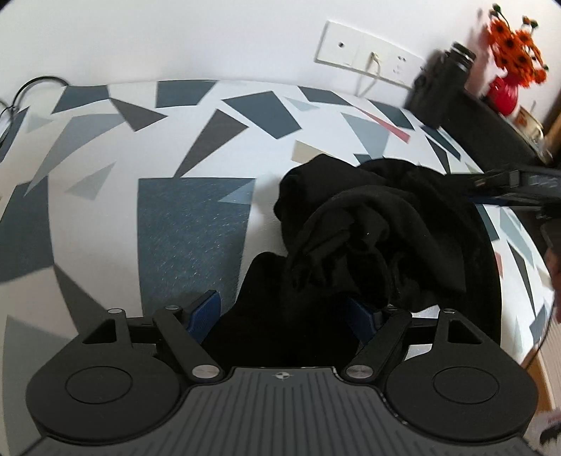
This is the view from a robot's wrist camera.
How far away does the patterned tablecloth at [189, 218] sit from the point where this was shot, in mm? approximately 222 millimeters
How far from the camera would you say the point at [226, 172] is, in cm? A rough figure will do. approximately 27 centimeters
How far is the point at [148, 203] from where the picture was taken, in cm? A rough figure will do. approximately 22 centimeters
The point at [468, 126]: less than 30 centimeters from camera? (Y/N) N
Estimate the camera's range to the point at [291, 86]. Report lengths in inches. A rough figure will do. approximately 18 inches
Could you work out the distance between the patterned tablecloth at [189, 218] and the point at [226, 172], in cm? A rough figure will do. approximately 7 centimeters
